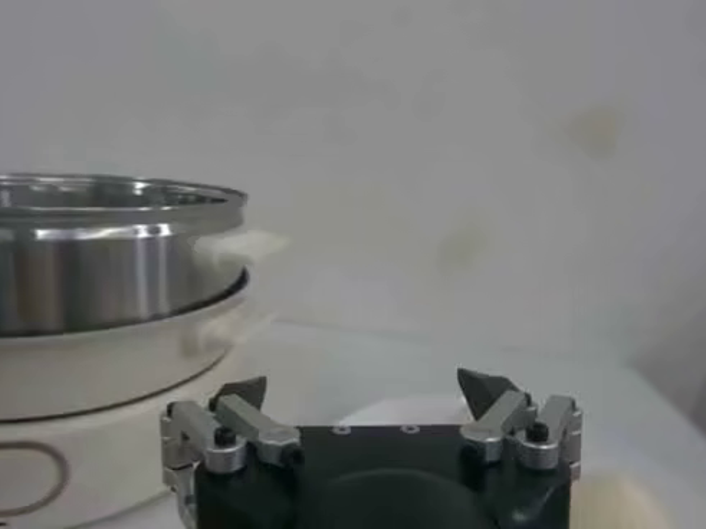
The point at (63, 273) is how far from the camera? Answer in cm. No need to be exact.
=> about 27 centimetres
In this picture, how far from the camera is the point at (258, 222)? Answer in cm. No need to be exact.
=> about 71 centimetres
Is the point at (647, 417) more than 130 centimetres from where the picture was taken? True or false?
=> false
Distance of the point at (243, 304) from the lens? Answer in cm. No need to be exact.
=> about 38 centimetres
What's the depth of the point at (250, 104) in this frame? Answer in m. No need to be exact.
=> about 0.69 metres
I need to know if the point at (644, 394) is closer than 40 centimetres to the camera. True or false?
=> false
